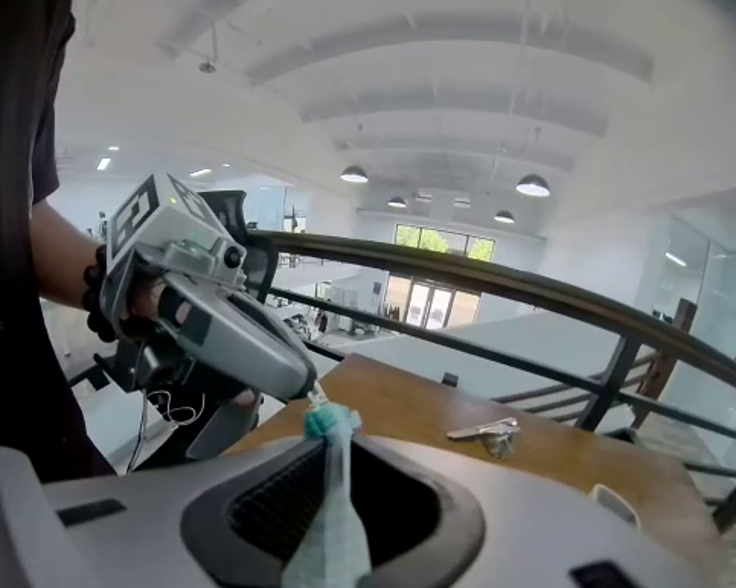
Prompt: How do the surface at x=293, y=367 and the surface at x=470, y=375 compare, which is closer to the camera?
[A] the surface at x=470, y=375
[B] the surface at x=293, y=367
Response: B

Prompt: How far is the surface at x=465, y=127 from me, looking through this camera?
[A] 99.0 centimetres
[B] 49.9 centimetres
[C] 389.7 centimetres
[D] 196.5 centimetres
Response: C

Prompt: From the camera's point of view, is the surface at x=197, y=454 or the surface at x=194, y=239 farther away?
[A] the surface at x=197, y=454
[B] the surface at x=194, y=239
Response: A

